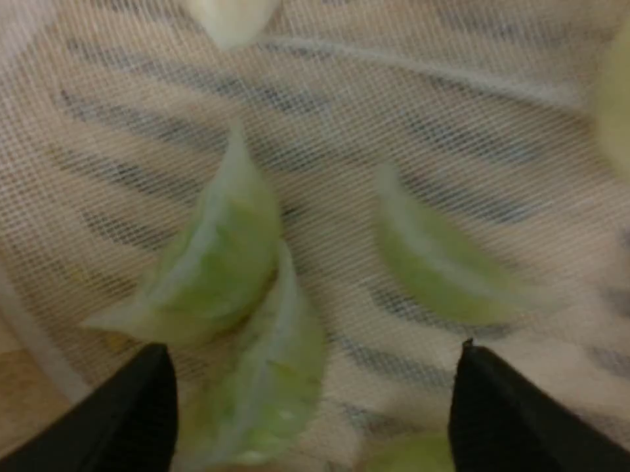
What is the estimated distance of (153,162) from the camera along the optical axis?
0.13m

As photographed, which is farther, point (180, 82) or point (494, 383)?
point (180, 82)

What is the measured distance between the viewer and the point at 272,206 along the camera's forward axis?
0.414ft

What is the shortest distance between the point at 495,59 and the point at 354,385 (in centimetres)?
7.5

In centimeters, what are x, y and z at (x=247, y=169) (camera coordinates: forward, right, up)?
(12.5, -1.4, 1.4)

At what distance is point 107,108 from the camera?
132mm

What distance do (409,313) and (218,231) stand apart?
0.04 m

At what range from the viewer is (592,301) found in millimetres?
124

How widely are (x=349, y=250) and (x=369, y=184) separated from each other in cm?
1.5

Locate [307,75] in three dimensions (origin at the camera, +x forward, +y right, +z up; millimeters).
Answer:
(130, -2, 35)

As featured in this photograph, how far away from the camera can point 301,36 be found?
129 millimetres

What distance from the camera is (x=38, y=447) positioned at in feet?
0.25

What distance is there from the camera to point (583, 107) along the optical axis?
12.6 cm

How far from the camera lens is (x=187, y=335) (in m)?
0.12

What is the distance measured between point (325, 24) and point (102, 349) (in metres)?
0.09

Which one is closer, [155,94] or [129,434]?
[129,434]
